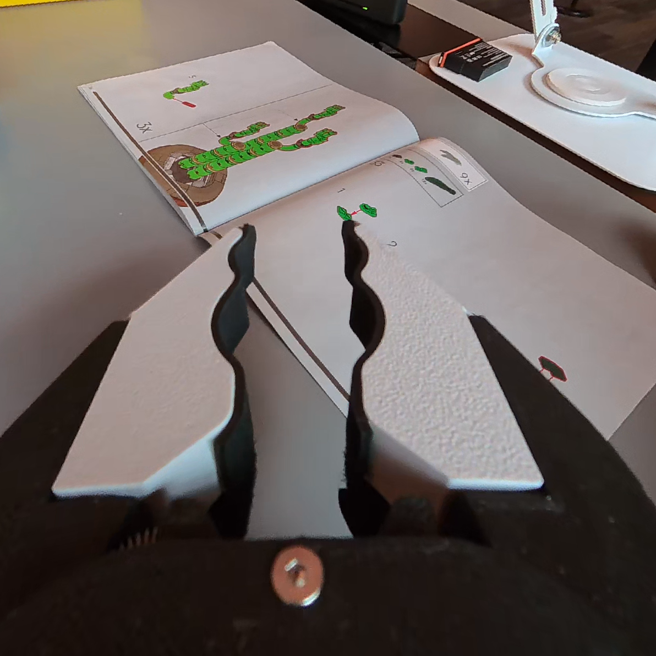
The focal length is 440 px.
viewer distance to the open booklet @ (291, 150) - 0.268 m
pixel (634, 85) distance to camera - 0.370 m
depth to pixel (612, 158) - 0.303 m
depth reading for pixel (440, 534) - 0.074 m
